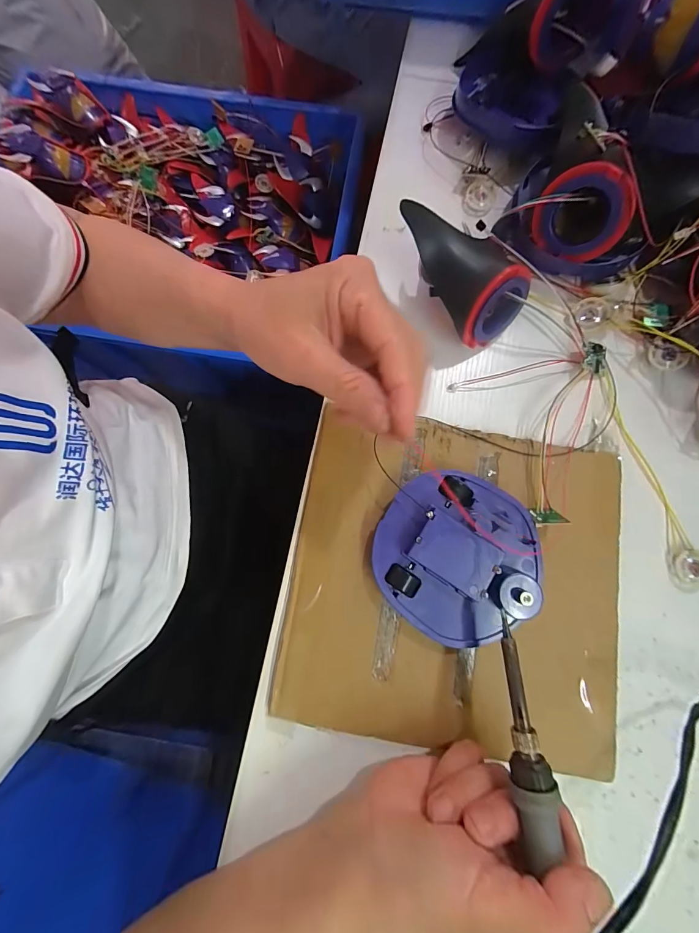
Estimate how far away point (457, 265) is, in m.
0.222
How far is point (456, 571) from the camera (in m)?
0.217
